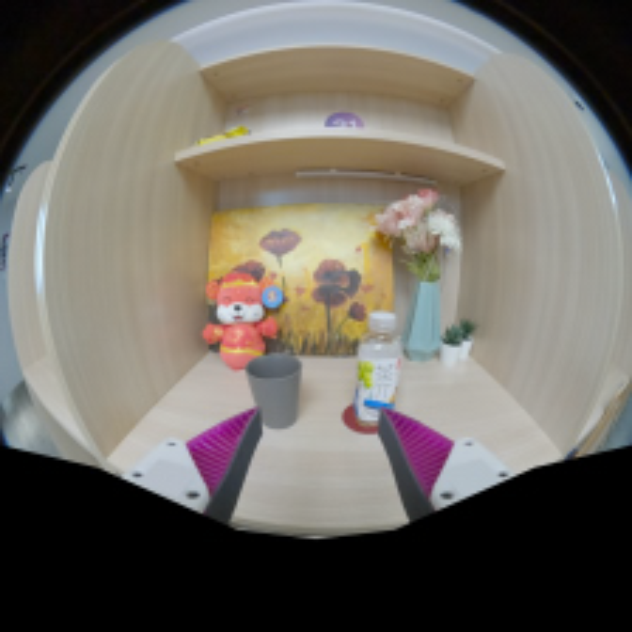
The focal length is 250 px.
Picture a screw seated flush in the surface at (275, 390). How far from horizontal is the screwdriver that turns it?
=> 10 deg
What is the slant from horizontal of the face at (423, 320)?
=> 87 deg
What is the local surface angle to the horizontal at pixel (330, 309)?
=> 78 deg
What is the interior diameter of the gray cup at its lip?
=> 8.3 cm
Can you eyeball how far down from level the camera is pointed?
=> 15 deg
